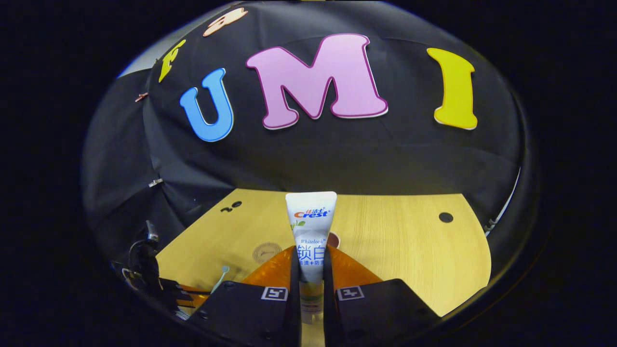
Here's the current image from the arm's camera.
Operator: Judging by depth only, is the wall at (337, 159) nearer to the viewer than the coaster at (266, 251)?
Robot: no
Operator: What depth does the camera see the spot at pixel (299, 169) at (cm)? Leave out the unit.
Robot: 55
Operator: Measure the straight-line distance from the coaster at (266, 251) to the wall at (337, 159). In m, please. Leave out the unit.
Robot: 0.38
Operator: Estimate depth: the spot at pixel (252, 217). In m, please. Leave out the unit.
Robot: 0.56
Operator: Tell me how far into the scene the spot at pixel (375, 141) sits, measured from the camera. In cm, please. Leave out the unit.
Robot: 40
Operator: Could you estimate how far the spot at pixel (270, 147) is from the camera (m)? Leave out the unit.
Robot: 0.52
